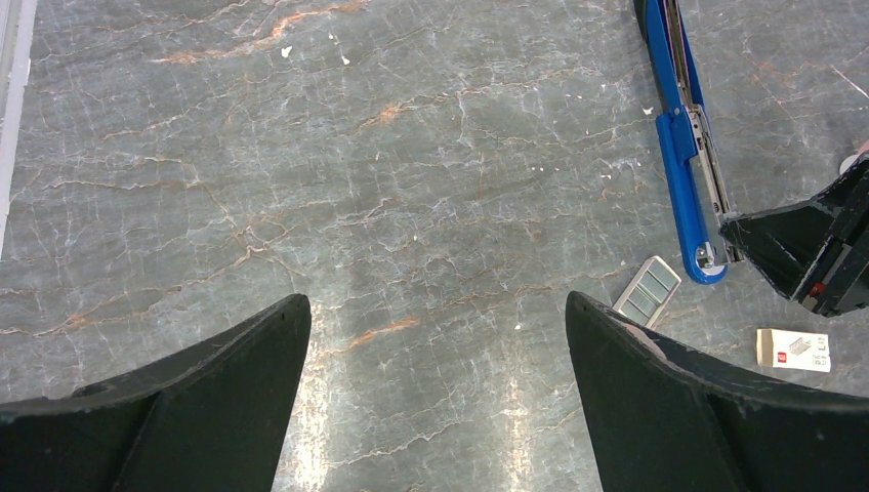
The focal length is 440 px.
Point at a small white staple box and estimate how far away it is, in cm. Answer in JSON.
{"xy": [788, 349], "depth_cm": 36.1}
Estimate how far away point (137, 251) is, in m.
0.317
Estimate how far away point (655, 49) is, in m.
0.391
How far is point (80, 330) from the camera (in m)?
0.305
